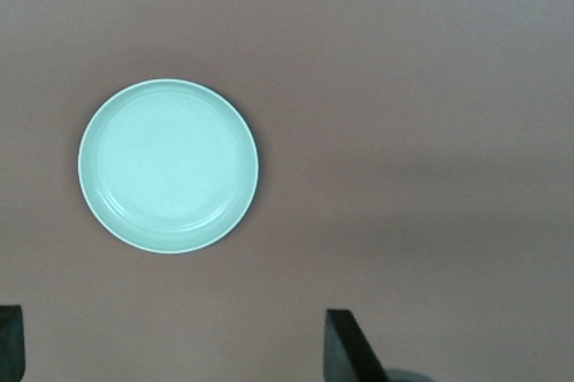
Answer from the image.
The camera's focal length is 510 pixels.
**Question:** sideways offset the blue plate @ <169, 161> vs gripper
In millimetres, please. Just the number. Count left as positive.
**Answer:** 33

**Question:** fingertips to the blue plate @ <169, 161>, forward component along the gripper's pointing direction only? In millimetres, please. Just the number.
**Answer:** 419

